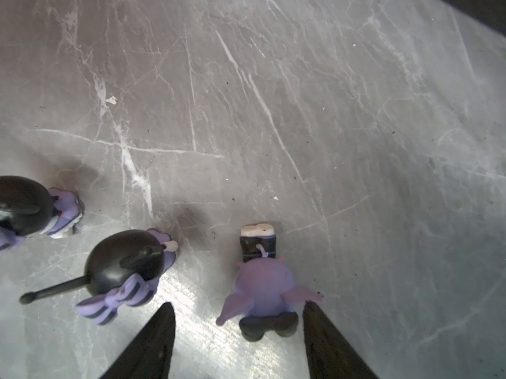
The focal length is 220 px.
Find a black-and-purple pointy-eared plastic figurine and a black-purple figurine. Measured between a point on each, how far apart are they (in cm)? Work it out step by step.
Black-and-purple pointy-eared plastic figurine: pixel (127, 263), depth ≈ 9.6 cm
Black-purple figurine: pixel (264, 296), depth ≈ 11.2 cm
Difference in the image plane ≈ 6.5 cm
Depth difference = 11.2 − 9.6 = 1.6 cm
Straight-line distance = √(difference in the image plane² + depth difference²) = √(6.5² + 1.6²) = 6.7 cm
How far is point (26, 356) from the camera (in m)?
0.14
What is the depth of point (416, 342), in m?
0.14
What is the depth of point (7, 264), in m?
0.15
